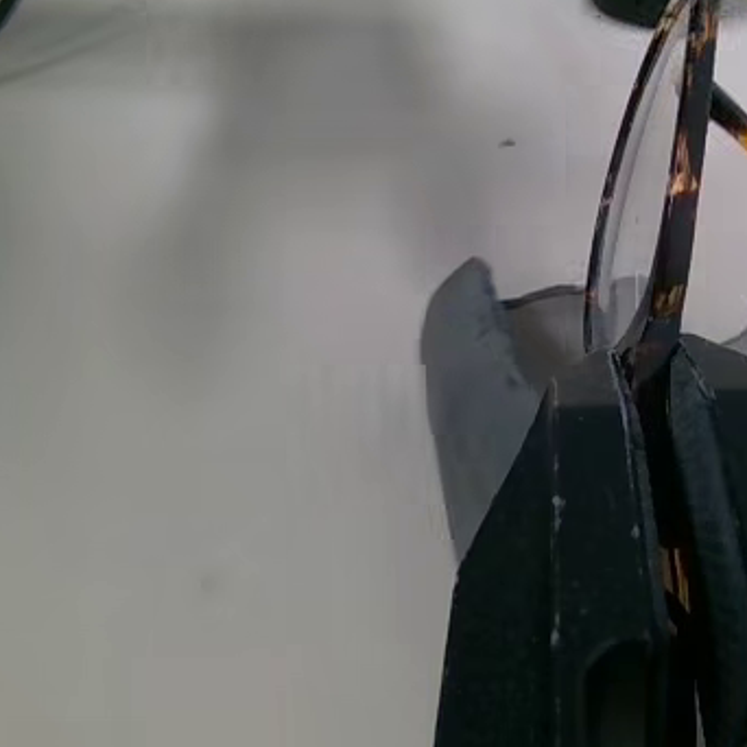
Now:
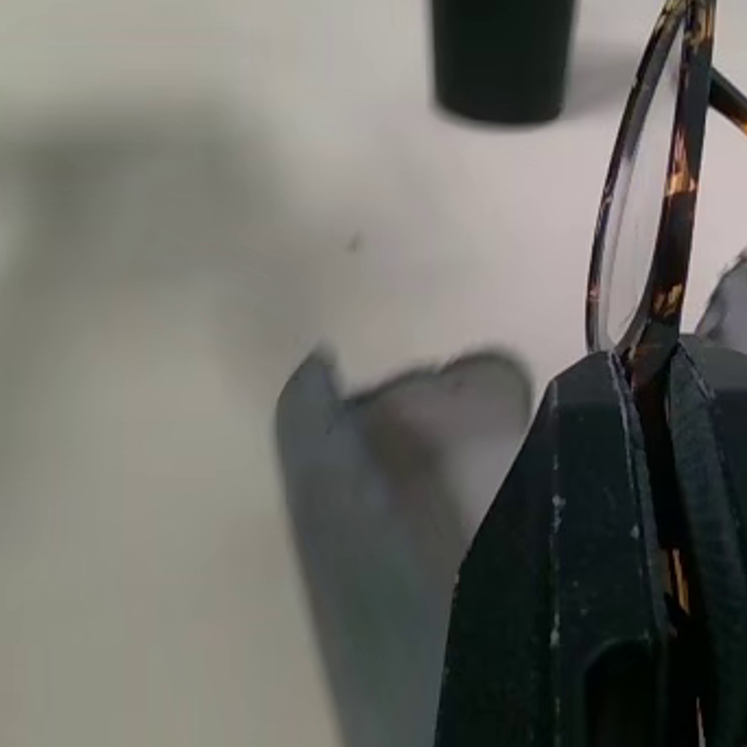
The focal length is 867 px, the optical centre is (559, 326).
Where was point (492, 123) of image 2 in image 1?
[644, 26]
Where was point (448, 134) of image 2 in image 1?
[601, 32]
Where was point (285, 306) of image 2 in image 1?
[449, 198]
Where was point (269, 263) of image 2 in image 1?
[435, 155]
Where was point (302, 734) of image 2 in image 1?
hidden
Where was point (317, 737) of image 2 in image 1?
hidden
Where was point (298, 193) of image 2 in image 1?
[460, 88]
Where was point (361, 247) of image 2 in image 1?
[517, 146]
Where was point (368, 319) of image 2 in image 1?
[522, 216]
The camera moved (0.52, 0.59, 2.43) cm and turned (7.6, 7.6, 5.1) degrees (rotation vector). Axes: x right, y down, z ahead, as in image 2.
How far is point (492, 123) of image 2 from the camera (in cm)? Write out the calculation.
In image 1: (644, 26)
Lens distortion: small
With the camera's turn undone = (644, 26) rotated by (-7.6, -7.6, -5.1) degrees = (507, 149)
Shift in y = 149 - 123 = 26 px
Pixels from centre = 149 - 326 = -177 px
Depth = (focal length * move down - pixels from centre * move ahead) / shift = (867 * 0.59 - (-177) * 2.43) / 26 = (511.53 - (-430.11)) / 26 = 941.64 / 26 = 36.2 cm
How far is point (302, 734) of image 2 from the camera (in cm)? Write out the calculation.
In image 1: hidden, so can't triangulate
Estimated depth ≈ 13.8 cm
